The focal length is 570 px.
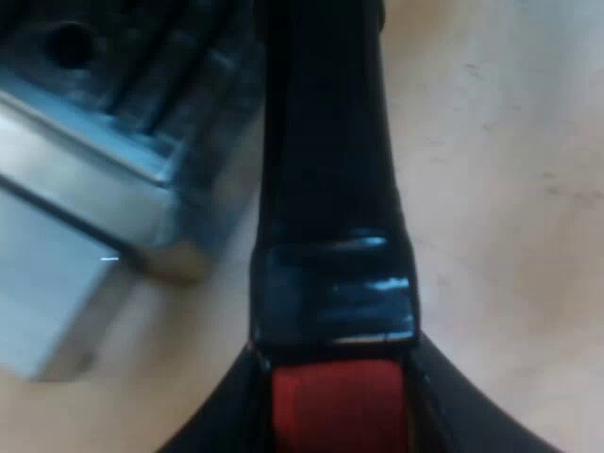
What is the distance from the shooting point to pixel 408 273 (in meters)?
0.090

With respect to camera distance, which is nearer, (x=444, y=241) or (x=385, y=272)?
(x=385, y=272)

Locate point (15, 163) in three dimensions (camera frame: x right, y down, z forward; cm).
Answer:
(-10.3, -2.7, 20.2)

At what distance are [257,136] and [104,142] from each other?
0.057 meters

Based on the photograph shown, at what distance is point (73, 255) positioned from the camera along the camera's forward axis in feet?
0.653

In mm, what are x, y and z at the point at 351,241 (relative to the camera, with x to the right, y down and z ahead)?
(7, 0, 92)

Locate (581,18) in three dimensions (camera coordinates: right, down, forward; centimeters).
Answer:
(14.4, -11.8, 30.6)

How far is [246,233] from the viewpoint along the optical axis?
259mm

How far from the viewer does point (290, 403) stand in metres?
0.086

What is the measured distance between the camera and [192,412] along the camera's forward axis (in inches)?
3.35

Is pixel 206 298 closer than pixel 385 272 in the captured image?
No

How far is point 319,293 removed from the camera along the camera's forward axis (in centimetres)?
8.9

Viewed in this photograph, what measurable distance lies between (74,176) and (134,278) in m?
0.052

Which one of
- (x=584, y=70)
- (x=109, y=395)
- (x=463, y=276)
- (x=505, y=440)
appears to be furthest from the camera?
(x=584, y=70)

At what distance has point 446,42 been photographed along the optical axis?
293 mm

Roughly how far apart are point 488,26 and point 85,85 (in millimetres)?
203

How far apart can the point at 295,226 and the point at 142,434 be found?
17.7 cm

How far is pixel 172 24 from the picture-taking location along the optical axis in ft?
0.708

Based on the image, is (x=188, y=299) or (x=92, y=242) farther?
(x=188, y=299)

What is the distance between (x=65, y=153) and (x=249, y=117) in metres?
0.066

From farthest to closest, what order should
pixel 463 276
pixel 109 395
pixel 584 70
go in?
pixel 584 70
pixel 463 276
pixel 109 395

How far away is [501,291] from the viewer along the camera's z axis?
26.6 cm

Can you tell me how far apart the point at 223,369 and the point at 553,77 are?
0.263m
